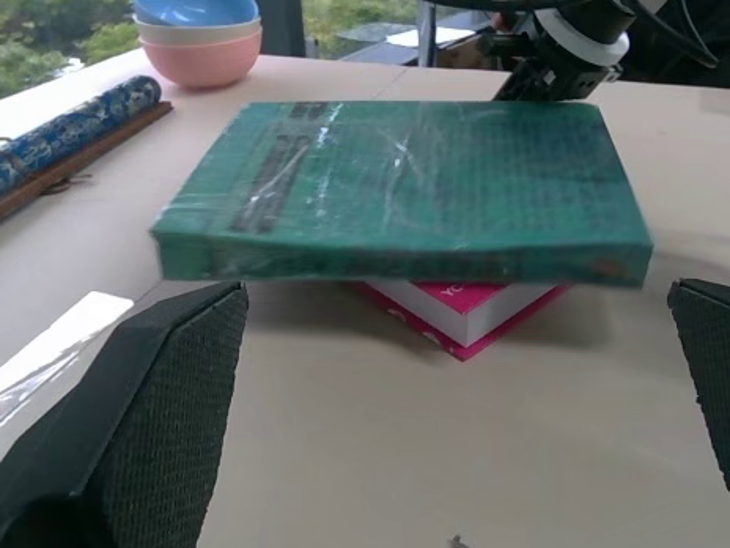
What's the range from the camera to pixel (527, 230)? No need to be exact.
Depth: 283 millimeters.
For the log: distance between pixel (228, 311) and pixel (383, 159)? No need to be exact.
Best guess: 267 millimeters.
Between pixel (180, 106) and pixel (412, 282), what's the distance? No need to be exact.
The distance is about 442 millimeters.
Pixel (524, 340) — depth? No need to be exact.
That's 298 millimeters.
